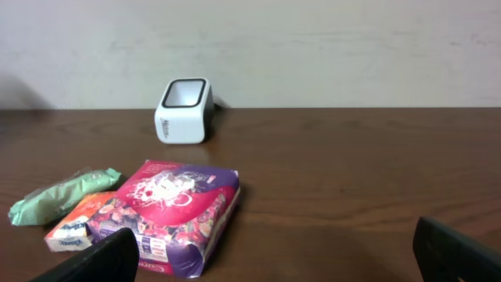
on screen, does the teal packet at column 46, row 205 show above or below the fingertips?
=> Above.
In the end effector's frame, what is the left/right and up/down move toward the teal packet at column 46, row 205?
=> 26.7 centimetres to the left; 12.6 centimetres down.
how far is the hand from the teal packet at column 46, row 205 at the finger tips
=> Approximately 35.3 centimetres.
